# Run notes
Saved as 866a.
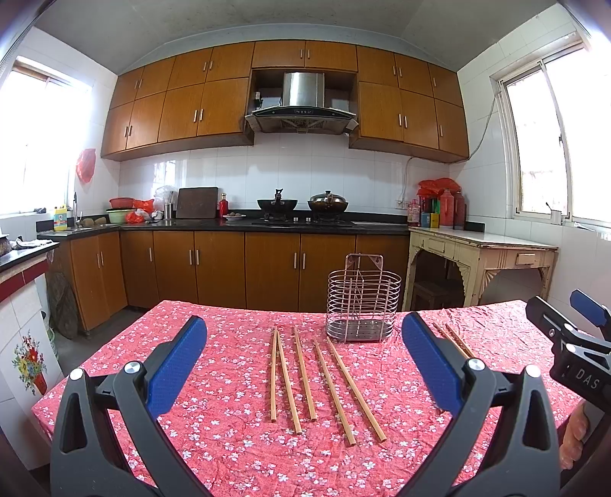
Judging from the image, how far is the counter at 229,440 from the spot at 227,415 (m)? 0.04 meters
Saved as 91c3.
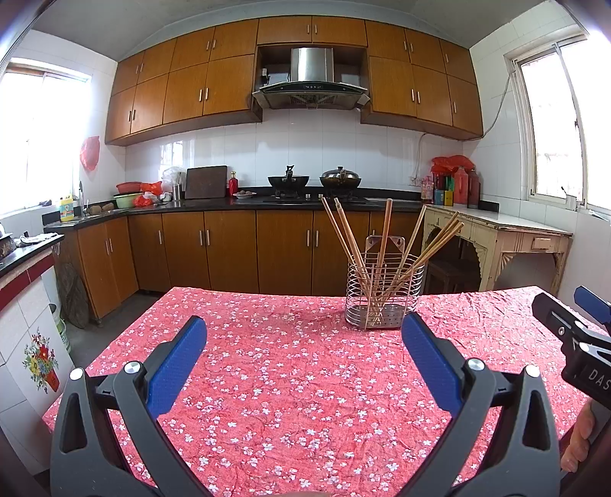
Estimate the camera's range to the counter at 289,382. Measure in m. 0.29 meters
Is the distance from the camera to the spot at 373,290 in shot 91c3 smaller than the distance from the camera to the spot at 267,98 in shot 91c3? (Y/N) Y
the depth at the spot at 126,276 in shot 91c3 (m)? 1.49 meters
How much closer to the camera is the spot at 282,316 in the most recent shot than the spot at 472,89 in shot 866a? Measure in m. 0.90 meters
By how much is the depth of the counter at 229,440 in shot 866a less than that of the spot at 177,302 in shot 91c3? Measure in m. 0.28 meters
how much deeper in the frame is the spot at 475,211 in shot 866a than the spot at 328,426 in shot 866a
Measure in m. 1.44 meters
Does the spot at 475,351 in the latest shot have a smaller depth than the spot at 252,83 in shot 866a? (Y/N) Y
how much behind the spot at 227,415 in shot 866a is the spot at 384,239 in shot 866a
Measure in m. 1.31 meters
